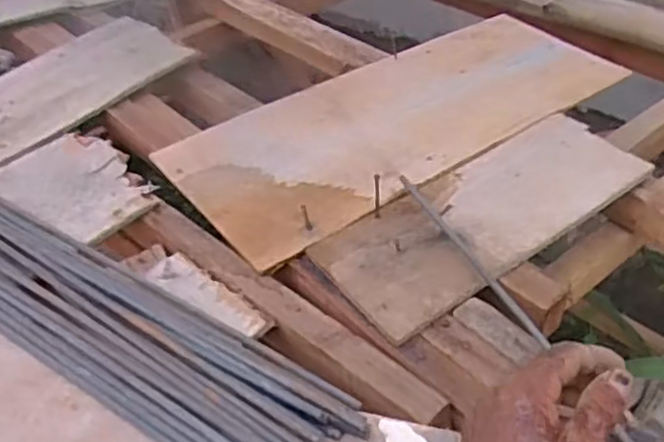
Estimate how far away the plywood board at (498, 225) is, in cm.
73.7
